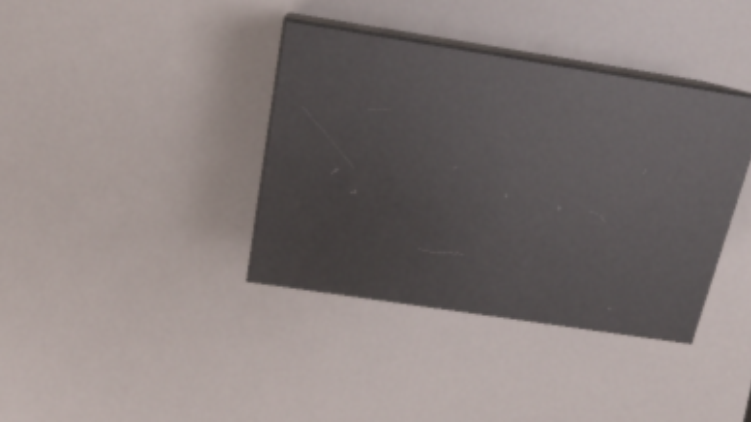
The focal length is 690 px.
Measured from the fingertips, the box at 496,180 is 76 mm away.
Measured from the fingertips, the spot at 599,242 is 90 mm away.
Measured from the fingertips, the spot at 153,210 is 107 mm away.
